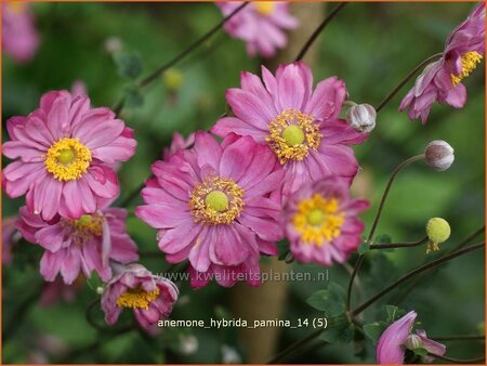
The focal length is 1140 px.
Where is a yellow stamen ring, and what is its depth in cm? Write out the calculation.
Pixel: (293, 135)
Opposite edges: (271, 147), (315, 123)
Span in pixels = √((315 − 271)² + (147 − 123)²) = 50 px
True span ≈ 2.0 cm
Depth = focal length × true span ÷ span in pixels = 1140 × 2.0 ÷ 50 = 45.6 cm
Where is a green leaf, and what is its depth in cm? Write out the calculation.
Pixel: (329, 300)
Opposite edges: (306, 300), (344, 300)
Span in pixels = 344 − 306 = 38 px
True span ≈ 1.5 cm
Depth = focal length × true span ÷ span in pixels = 1140 × 1.5 ÷ 38 = 45.0 cm
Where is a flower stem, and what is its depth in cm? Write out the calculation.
Pixel: (377, 221)
Opposite edges: (346, 310), (410, 157)
Span in pixels = √((410 − 346)² + (310 − 157)²) = 166 px
True span ≈ 6.6 cm
Depth = focal length × true span ÷ span in pixels = 1140 × 6.6 ÷ 166 = 45.3 cm
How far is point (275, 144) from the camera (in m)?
0.464
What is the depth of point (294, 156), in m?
0.460
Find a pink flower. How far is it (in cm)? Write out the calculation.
Pixel: (294, 122)
Opposite edges: (240, 82), (357, 166)
Span in pixels = √((357 − 240)² + (166 − 82)²) = 144 px
True span ≈ 5.8 cm
Depth = focal length × true span ÷ span in pixels = 1140 × 5.8 ÷ 144 = 45.9 cm
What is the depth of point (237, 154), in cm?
45.7
